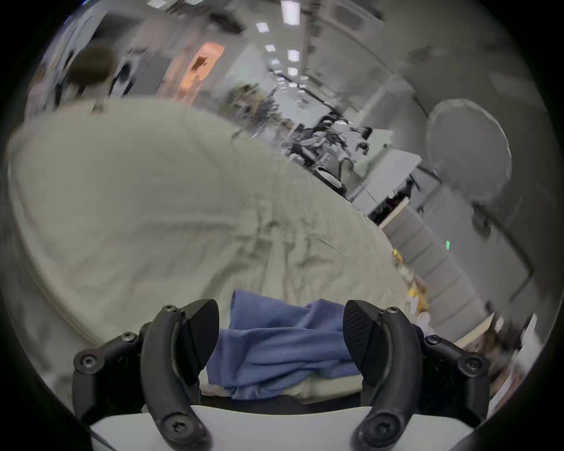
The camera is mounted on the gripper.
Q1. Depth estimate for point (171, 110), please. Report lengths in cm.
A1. 41.3 cm

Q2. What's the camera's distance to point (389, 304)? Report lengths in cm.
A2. 45.1 cm

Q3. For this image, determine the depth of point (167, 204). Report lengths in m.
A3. 0.198 m

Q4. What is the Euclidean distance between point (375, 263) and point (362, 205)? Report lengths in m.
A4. 2.890 m

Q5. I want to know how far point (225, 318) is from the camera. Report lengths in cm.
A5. 15.2 cm

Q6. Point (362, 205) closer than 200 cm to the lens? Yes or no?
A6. no

